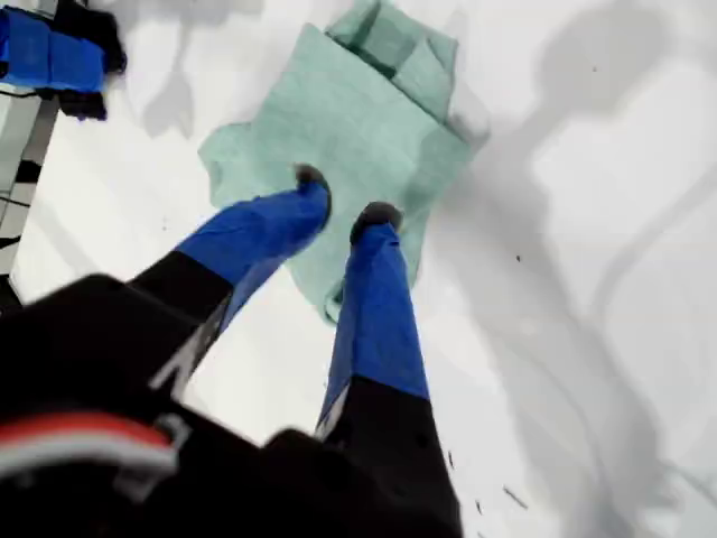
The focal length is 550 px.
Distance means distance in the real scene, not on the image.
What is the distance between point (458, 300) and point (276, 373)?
17.3 centimetres

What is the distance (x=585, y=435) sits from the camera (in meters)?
0.323

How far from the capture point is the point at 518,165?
326 millimetres

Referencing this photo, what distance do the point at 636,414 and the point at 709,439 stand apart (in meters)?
0.035

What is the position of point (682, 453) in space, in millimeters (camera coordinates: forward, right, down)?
(296, 175, 99)

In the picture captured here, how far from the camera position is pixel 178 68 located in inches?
19.24

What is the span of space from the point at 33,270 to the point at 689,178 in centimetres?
64.6

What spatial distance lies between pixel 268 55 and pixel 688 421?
37.2cm

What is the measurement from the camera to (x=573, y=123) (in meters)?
0.308

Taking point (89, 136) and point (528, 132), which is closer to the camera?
point (528, 132)

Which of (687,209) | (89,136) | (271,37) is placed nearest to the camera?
(687,209)

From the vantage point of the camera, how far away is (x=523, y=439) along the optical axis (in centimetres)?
34.1

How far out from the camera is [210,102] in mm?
469

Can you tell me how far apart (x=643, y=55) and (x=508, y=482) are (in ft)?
0.844

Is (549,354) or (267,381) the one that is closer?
(549,354)

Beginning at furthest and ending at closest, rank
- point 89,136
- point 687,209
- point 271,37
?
point 89,136, point 271,37, point 687,209

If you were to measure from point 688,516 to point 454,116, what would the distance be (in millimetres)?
261

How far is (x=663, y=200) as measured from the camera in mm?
288

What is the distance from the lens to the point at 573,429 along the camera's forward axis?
0.326m

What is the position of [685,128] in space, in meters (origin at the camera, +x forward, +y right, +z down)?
(0.280, 0.167, -0.071)

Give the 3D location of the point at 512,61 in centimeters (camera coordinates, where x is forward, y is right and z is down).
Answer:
(32.3, 9.2, -12.2)

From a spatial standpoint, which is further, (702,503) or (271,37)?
(271,37)

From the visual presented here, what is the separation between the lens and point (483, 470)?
35.4cm
